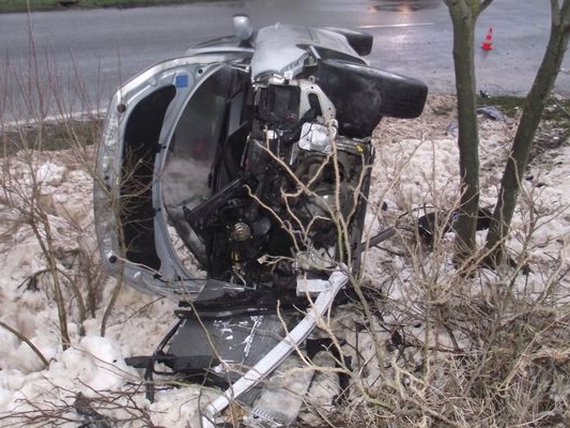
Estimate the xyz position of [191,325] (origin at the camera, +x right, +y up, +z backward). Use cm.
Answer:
(-65, -78, -416)

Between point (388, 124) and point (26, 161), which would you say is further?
point (388, 124)

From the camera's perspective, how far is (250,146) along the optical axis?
163 inches

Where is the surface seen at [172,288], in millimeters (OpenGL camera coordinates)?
(-825, -546, -4393)

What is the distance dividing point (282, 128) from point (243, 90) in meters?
0.82

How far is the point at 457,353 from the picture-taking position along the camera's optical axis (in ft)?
11.0

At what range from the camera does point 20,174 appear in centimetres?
407

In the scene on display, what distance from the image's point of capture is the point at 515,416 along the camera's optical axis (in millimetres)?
3029

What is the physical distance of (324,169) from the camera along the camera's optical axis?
162 inches

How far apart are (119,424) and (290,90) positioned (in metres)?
2.38

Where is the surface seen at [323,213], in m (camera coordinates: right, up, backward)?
(0.26, 0.00, -4.07)

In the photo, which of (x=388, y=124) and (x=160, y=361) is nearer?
(x=160, y=361)

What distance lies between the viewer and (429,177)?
20.7 feet

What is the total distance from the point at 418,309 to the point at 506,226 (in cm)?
98

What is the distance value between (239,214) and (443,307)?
1.54 m

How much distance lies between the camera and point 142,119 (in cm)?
409

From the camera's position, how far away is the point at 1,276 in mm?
4832

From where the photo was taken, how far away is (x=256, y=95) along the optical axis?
4.15 metres

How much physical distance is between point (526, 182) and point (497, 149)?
87cm

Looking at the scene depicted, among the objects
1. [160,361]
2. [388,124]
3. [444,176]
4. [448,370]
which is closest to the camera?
[448,370]

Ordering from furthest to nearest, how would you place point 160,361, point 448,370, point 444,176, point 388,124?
1. point 388,124
2. point 444,176
3. point 160,361
4. point 448,370

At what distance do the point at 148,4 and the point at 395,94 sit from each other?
36.3 ft

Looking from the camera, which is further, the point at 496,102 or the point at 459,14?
the point at 496,102
